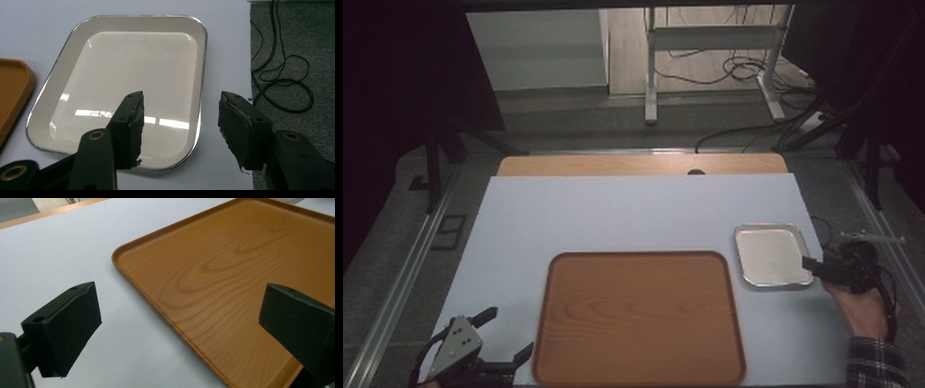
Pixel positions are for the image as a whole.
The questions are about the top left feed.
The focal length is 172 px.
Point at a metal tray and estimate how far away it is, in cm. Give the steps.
Position in the image: (134, 67)
Opposite edges: (44, 85), (201, 96)
Span in pixels = √((201 − 44)² + (96 − 85)²) = 157 px
True span ≈ 15.0 cm
Depth = focal length × true span ÷ span in pixels = 172 × 15.0 ÷ 157 = 16.4 cm
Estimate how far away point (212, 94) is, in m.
0.160
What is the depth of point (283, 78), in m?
0.845
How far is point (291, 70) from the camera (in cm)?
85.6
